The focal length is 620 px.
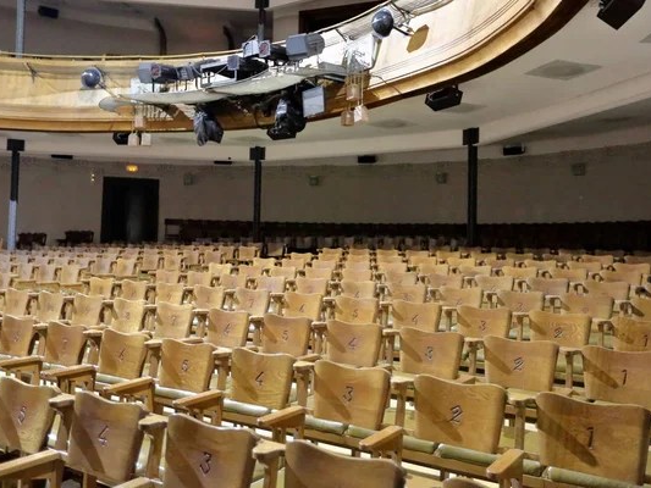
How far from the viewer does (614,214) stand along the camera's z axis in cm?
1138

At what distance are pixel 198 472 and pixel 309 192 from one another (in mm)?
13114

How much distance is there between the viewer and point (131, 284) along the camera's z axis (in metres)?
5.90

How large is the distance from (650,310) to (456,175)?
9351mm

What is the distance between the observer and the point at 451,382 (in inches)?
101

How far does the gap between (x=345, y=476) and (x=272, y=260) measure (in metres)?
5.96

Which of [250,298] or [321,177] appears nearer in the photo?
[250,298]

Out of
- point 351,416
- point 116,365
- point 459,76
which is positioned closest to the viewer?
point 351,416

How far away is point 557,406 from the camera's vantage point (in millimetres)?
2344

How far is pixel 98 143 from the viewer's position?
1220 cm

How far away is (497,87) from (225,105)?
4084mm

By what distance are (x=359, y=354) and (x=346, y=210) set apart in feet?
36.7

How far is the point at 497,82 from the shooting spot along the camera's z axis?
7275 mm

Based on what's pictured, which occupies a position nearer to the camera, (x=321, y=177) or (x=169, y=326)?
(x=169, y=326)

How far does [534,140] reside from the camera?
11621 millimetres

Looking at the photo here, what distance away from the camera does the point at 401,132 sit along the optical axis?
34.5ft

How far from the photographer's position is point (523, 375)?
123 inches

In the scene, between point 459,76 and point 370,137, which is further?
point 370,137

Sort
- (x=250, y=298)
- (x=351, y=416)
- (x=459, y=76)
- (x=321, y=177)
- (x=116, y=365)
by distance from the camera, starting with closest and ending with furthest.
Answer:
(x=351, y=416) → (x=116, y=365) → (x=250, y=298) → (x=459, y=76) → (x=321, y=177)

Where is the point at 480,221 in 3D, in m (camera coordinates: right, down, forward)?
(3.28, -0.48, 13.08)

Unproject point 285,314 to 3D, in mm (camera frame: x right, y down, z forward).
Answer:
(-327, 569, 5034)

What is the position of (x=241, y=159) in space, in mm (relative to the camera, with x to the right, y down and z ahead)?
(-1718, -1732, 12661)

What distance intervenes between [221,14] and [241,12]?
47 cm
